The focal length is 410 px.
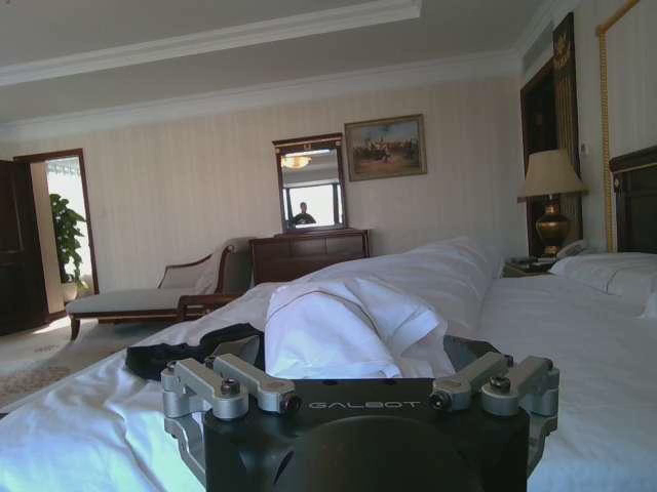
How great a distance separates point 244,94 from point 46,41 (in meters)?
1.745

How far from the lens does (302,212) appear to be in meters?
4.271

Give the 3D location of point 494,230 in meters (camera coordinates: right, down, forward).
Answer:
(1.628, -0.214, 4.002)

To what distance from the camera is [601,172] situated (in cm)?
247.9

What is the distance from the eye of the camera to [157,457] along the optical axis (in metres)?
0.692

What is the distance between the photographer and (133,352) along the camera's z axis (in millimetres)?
1075

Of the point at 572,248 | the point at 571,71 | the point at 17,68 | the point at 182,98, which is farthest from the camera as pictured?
the point at 182,98

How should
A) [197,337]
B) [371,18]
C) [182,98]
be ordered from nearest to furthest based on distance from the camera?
[197,337], [371,18], [182,98]

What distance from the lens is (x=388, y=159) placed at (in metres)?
4.115

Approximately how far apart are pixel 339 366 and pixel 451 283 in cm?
74.6

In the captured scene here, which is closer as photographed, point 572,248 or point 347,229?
point 572,248

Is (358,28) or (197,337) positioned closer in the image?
(197,337)

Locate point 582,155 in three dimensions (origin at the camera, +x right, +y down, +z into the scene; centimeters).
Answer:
(169.8, -65.0, 270.0)

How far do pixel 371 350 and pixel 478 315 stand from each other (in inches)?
30.27

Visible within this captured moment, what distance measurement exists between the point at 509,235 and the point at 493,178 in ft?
1.904

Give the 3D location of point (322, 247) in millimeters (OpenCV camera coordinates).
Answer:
(-68, -39, 3817)

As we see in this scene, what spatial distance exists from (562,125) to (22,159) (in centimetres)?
566.4

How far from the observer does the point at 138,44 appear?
10.946 feet

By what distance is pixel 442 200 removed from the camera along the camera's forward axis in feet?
13.342

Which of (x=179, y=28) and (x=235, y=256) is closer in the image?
(x=179, y=28)

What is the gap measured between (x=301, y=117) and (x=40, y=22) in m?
2.242

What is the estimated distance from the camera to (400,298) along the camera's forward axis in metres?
0.815

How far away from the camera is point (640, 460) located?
1.963ft
